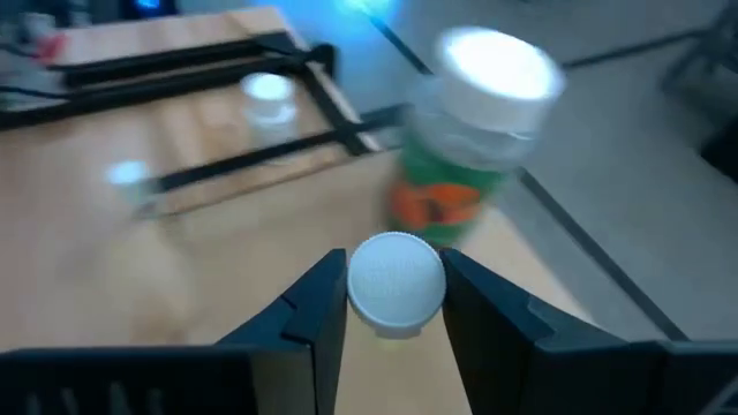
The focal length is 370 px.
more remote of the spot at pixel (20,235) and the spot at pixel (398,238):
The spot at pixel (20,235).
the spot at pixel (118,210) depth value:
37 cm.
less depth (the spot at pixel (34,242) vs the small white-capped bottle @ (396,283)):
The small white-capped bottle @ (396,283).
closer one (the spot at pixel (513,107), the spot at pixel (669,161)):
The spot at pixel (513,107).
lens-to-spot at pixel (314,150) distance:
45 cm.
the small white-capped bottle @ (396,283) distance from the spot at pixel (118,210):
37 cm.
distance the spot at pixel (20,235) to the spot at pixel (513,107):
43 cm.
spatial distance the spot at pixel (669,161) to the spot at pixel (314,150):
212 cm.
